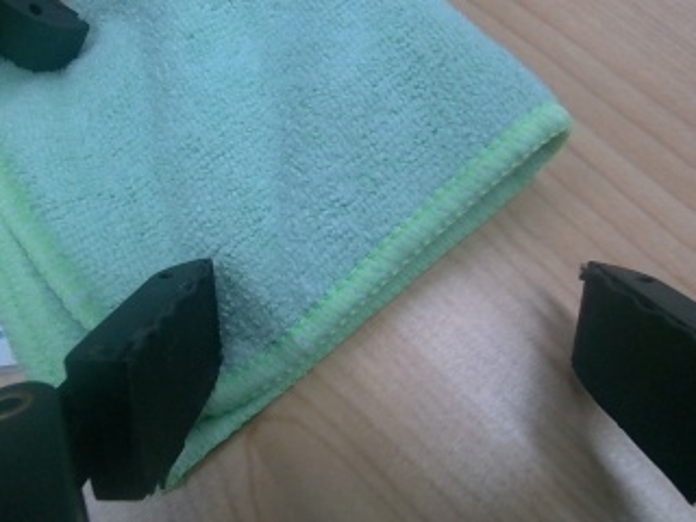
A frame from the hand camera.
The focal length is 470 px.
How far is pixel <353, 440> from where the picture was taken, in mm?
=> About 97 mm
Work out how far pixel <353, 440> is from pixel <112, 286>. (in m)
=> About 0.058 m
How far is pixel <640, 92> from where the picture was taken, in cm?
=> About 12.8 cm
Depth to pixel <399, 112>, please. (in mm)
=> About 93 mm
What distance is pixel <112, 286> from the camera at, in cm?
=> About 9.5 cm
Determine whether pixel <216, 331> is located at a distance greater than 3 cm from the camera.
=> Yes
